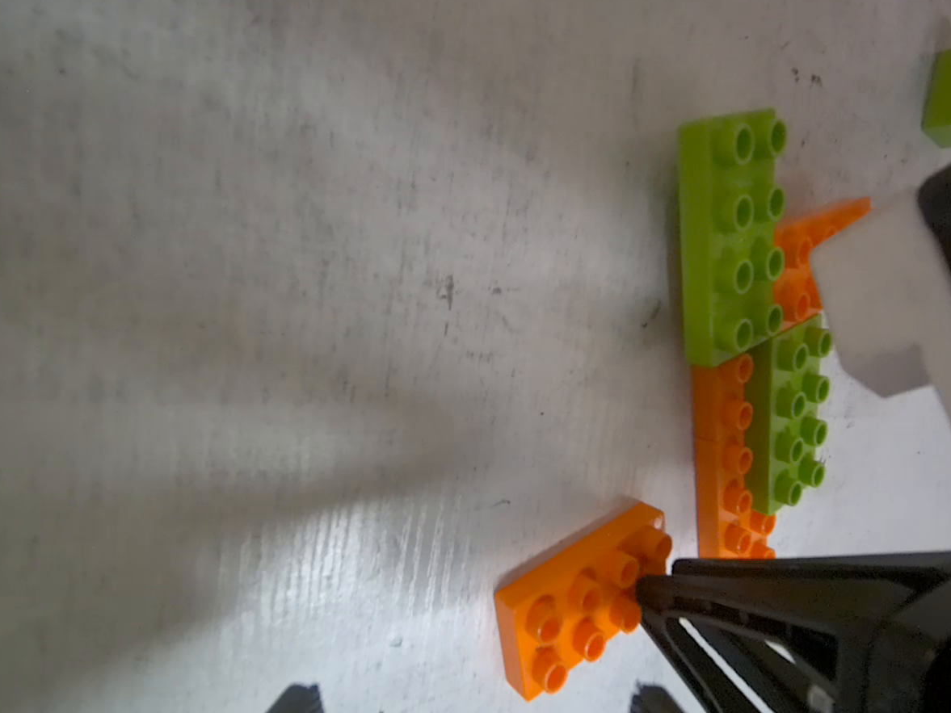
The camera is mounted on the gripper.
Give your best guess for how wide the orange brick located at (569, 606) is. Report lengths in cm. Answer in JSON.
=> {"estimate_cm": 3.2}
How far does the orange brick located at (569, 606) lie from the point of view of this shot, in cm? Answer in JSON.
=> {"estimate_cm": 15.8}
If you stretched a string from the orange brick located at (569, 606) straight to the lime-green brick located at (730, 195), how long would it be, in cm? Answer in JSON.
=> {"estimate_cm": 11.6}
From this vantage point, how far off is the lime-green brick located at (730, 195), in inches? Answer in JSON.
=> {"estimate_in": 5.7}
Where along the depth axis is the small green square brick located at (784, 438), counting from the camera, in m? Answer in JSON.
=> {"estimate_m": 0.190}
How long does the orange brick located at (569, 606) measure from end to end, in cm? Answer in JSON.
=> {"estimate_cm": 6.5}
